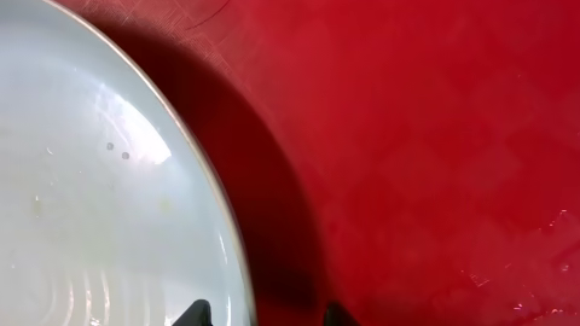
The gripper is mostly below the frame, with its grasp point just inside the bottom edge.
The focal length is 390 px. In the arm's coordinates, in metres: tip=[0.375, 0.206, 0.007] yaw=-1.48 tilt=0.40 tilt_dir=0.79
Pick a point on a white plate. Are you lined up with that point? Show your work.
White plate: at (103, 243)
Where the gripper would land: (280, 295)
Gap right in the picture ~ -0.052 m
Gap up in the picture ~ 0.012 m
Picture right, in the arm's axes = (cos(yaw), sin(yaw)) = (cos(-1.48), sin(-1.48)) = (0.091, -0.996)
Picture up, in the arm's axes = (-sin(yaw), cos(yaw)) = (0.996, 0.091)
Move = gap right * picture right + gap up * picture up = -0.052 * (0.091, -0.996) + 0.012 * (0.996, 0.091) = (0.007, 0.053) m
Goal = tip + move = (0.375, 0.206) + (0.007, 0.053) = (0.382, 0.259) m
Distance to move = sqrt(0.007**2 + 0.053**2) = 0.053 m
Lined up (within 0.02 m)? 0.053 >= 0.02, so no
